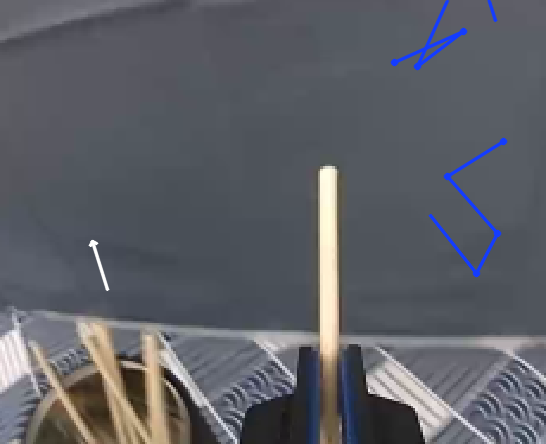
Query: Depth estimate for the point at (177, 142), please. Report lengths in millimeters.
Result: The camera is 336 mm from the point at (177, 142).
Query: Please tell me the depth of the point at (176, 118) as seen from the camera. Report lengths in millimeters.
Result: It's about 322 mm away.
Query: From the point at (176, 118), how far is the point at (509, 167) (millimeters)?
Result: Roughly 218 mm.
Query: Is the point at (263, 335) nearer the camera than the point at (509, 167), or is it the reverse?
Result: I'd say the point at (509, 167).
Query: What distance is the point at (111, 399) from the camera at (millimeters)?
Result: I'd estimate 265 mm.
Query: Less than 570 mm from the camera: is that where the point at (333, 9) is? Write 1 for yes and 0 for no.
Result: 1
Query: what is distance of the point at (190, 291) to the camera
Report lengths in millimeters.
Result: Roughly 443 mm.
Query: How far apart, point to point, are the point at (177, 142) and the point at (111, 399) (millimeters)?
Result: I get 173 mm.
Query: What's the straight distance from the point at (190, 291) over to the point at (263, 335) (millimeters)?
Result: I get 82 mm.
